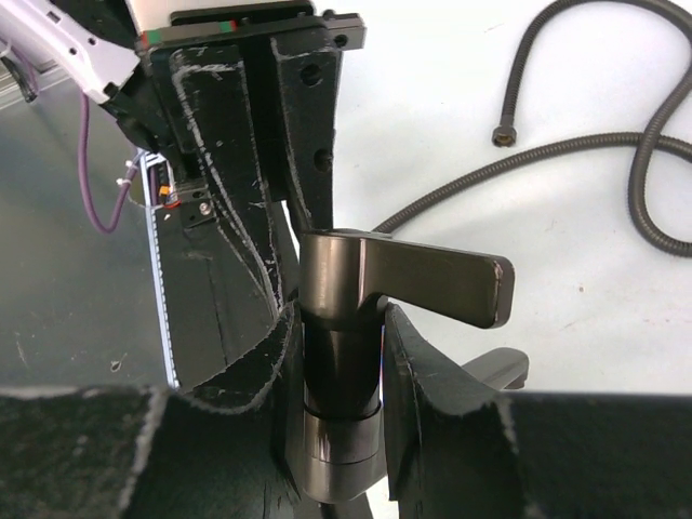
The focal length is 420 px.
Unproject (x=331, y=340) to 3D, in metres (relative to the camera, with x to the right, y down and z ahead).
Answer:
(-0.006, 0.023, 0.128)

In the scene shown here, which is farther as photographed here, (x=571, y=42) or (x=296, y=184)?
(x=571, y=42)

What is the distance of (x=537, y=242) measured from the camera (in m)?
0.410

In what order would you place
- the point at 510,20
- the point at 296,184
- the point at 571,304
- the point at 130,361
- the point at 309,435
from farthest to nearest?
the point at 510,20
the point at 130,361
the point at 571,304
the point at 296,184
the point at 309,435

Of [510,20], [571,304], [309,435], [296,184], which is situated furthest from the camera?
[510,20]

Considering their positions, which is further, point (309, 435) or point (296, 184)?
point (296, 184)

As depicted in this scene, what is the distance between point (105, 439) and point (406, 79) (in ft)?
1.789

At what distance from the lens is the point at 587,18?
0.491 meters

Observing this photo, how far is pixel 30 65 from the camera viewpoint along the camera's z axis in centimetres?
66.1

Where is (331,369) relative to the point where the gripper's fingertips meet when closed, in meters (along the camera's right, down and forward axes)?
(-0.005, 0.016, -0.021)

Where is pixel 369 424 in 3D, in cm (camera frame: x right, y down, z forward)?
(0.6, 5.1, 13.3)

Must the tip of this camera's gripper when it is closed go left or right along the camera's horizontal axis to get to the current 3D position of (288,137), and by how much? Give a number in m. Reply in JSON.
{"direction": "left", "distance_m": 0.022}

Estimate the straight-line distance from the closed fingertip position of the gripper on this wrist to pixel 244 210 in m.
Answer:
0.058

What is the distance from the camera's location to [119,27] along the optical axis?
8.58 inches

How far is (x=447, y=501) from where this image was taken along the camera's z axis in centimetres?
5.3

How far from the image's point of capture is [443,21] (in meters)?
0.537

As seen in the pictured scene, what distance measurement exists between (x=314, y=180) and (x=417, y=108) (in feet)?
1.222

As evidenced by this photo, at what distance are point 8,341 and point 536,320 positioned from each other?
59.4 cm

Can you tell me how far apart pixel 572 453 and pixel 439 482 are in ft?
0.099

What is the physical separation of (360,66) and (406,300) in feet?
1.634

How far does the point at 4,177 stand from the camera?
60.8cm

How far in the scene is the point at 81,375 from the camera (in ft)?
1.517

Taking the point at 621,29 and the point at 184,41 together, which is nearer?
the point at 184,41

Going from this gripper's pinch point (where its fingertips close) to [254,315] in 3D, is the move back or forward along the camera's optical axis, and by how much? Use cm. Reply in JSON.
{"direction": "forward", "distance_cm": 29.3}

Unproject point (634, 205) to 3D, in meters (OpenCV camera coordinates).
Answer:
(0.267, -0.053, 0.395)

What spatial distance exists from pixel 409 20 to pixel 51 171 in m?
0.537

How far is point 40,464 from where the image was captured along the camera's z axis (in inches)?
1.22
